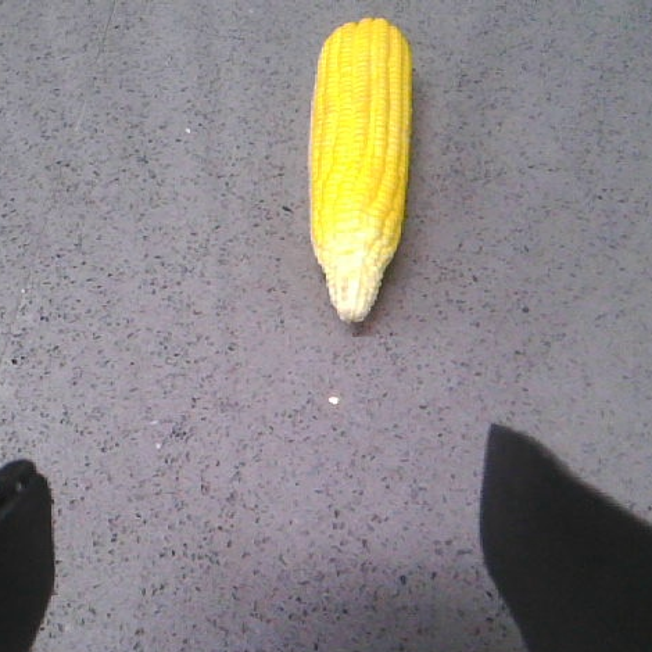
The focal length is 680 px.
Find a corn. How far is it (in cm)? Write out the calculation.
Location: (359, 144)
Edges: (309, 168), (407, 170)
Apparent span = √((407 − 309)² + (170 − 168)²) = 98 px
Real span ≈ 4.6 cm
Distance from the camera = focal length × real span / apparent span = 680 × 4.6 / 98 = 31.9 cm
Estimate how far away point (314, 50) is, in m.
0.424
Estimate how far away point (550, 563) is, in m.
0.094
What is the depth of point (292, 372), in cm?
29.8
